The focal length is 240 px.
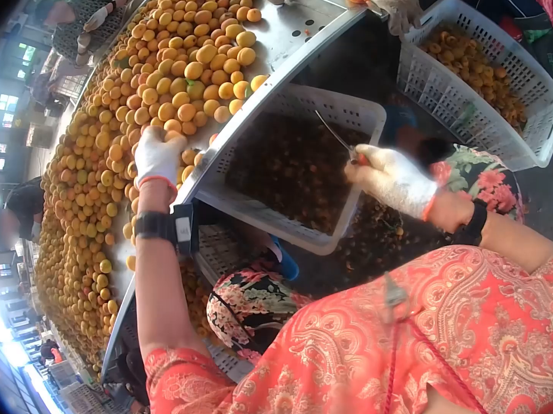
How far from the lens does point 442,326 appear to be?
0.142 meters

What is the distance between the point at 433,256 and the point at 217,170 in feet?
2.501

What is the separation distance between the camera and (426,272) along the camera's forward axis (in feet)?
0.648

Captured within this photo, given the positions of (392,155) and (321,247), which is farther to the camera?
(321,247)

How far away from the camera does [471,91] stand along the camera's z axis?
1.177 ft

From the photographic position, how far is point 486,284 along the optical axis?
13.9cm

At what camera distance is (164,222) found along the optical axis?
0.300 m

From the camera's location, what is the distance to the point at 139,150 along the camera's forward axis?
32.3 centimetres

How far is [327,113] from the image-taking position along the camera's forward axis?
634 mm

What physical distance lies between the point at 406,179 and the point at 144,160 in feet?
1.190

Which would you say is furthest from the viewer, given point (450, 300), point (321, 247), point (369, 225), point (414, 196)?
point (369, 225)

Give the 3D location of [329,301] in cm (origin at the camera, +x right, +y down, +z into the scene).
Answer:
(6.0, 11.3, 25.7)

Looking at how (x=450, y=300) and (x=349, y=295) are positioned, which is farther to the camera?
(x=349, y=295)

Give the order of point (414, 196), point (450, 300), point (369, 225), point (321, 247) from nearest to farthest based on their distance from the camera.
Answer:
point (450, 300) → point (414, 196) → point (321, 247) → point (369, 225)

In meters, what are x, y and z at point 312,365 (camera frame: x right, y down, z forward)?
(0.027, 0.143, 0.175)

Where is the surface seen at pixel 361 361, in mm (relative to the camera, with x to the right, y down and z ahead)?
(68, 134, 160)

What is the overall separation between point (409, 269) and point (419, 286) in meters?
0.033

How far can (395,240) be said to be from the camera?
665 mm

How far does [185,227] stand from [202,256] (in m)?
0.411

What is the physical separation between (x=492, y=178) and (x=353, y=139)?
0.445 meters

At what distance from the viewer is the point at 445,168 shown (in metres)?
0.324

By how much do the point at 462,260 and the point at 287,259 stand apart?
65.3cm

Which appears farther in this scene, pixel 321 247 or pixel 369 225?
pixel 369 225
